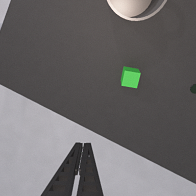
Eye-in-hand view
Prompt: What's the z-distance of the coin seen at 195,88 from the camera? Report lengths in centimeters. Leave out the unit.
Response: 35.8

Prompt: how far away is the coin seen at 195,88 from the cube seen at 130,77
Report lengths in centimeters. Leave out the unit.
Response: 14.0

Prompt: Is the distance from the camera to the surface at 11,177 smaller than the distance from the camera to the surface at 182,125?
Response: No

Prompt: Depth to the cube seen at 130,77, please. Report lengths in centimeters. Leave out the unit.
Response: 33.0

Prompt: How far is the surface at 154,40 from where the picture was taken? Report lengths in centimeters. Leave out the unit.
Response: 32.8

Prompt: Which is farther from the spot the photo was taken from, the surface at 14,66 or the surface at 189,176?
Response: surface at 189,176

